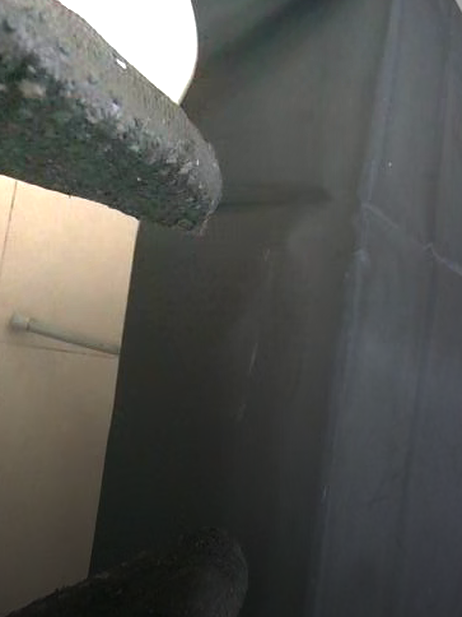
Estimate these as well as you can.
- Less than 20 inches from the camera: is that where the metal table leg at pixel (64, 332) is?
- No.
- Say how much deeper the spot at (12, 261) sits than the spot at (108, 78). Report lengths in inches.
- 32.8 inches.
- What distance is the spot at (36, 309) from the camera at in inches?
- 36.5 inches.
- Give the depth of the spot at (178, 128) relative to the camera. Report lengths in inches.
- 3.0 inches.
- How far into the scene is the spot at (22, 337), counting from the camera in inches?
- 35.6 inches.
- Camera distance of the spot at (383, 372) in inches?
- 11.2 inches.
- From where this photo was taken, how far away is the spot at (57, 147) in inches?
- 2.7 inches.
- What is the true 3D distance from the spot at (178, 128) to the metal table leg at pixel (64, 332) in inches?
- 36.1 inches.
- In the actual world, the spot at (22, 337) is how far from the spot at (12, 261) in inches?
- 5.1 inches.
